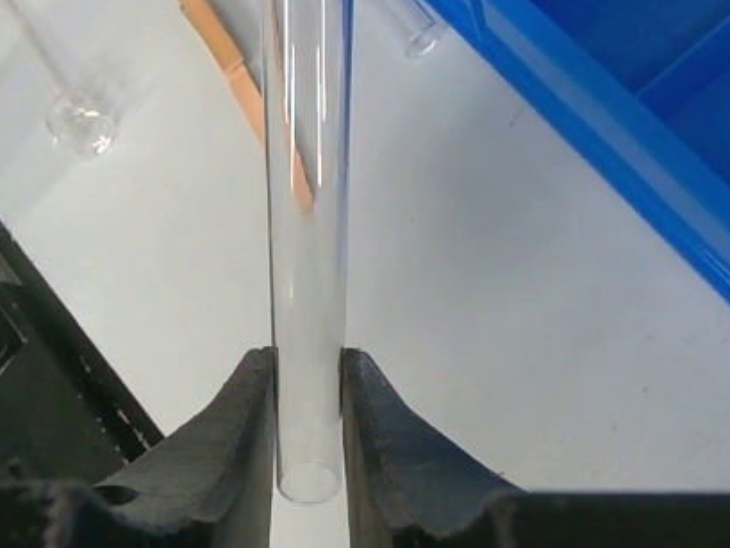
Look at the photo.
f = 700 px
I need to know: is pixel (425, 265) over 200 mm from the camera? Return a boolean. True
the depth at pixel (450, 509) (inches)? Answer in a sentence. The range from the camera to pixel (450, 509) is 2.8 in.
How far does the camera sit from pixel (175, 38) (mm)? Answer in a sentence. The camera sees pixel (175, 38) at a depth of 396 mm.
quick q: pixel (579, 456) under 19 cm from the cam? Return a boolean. False
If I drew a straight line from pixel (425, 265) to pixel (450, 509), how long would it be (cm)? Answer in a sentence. distance from pixel (425, 265) to pixel (450, 509) is roughly 26.6 cm
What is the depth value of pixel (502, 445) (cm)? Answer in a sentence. Along the camera's viewing axis, pixel (502, 445) is 31.1 cm out.
